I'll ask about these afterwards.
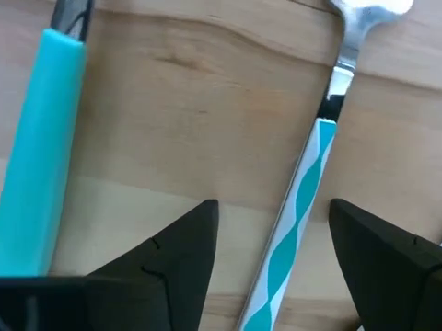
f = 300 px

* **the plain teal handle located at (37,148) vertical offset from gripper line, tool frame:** 3.2 centimetres up
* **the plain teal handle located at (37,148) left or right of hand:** Left
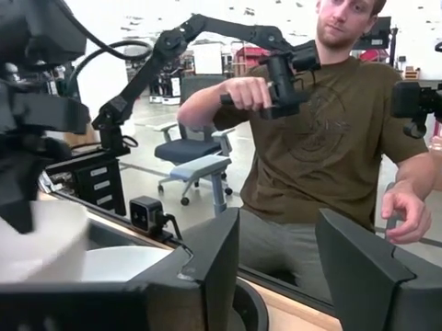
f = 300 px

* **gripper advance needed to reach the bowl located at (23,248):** 14.3 centimetres
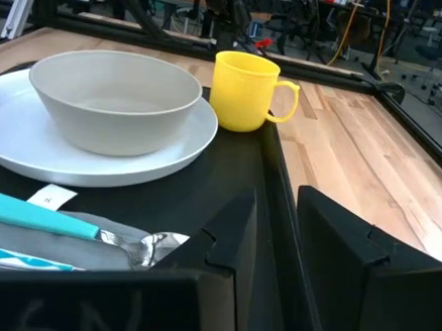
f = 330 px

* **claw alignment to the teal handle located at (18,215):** 18.2 centimetres left / 7.3 centimetres down
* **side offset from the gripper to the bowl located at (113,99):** 19.3 centimetres left
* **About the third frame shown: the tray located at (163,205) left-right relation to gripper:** Left
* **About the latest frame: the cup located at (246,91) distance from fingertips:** 32.3 centimetres
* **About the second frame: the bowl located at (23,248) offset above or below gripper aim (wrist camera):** 11.4 centimetres down
